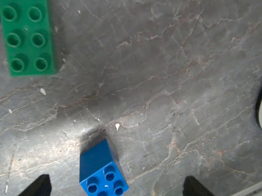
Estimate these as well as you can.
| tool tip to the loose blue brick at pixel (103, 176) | 35mm |
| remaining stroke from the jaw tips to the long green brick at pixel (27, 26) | 57mm |
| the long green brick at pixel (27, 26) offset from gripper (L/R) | Left by 68mm |
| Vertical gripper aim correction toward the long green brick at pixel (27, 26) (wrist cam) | Up |
